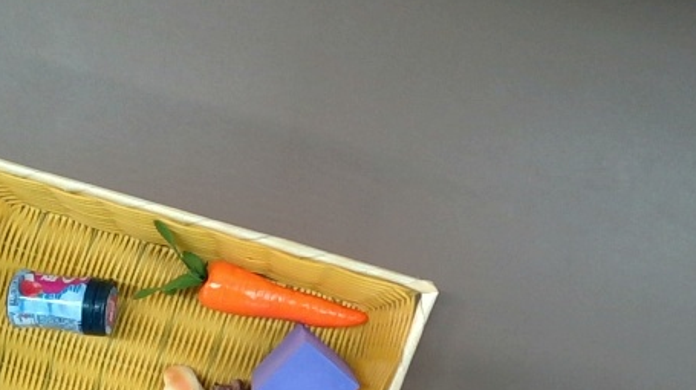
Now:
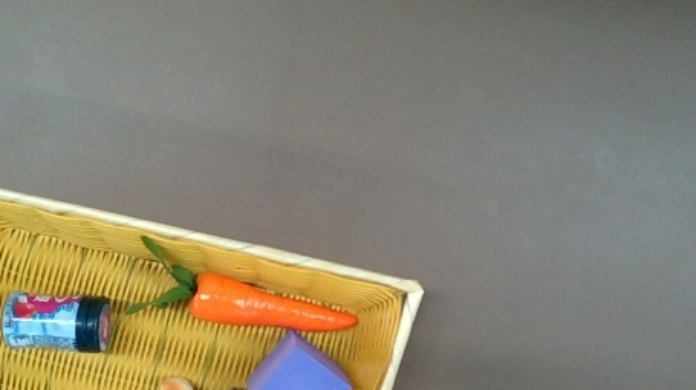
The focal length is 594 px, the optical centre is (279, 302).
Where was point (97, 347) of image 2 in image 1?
[102, 331]
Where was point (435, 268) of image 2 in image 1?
[448, 269]
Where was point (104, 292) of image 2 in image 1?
[112, 275]
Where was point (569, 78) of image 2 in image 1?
[597, 84]
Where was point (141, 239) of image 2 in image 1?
[154, 223]
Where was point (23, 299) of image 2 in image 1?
[30, 277]
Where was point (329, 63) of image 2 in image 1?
[354, 54]
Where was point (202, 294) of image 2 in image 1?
[212, 283]
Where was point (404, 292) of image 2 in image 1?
[418, 293]
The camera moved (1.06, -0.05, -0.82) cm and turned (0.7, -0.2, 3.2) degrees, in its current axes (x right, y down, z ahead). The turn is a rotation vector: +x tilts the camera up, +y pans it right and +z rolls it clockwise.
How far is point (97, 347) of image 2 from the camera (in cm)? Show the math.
Same point in image 1: (102, 331)
Lens distortion: small
Without the rotation = (102, 331) rotated by (-0.7, 0.2, -3.2) degrees = (106, 348)
Disparity in x = 106 − 97 = 9 px, too small to triangulate
Estimated depth ≈ 48.6 cm
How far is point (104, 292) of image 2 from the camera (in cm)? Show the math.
Same point in image 1: (112, 275)
Lens distortion: small
Without the rotation = (112, 275) rotated by (-0.7, 0.2, -3.2) degrees = (113, 292)
Disparity in x = 113 − 104 = 9 px, too small to triangulate
Estimated depth ≈ 51.9 cm
